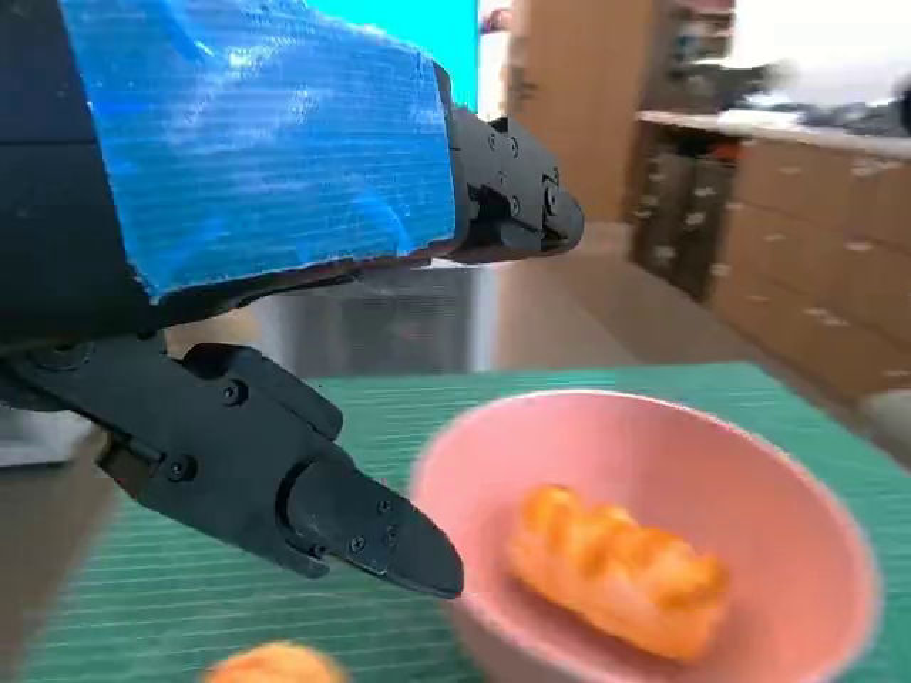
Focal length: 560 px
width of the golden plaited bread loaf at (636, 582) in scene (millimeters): 53
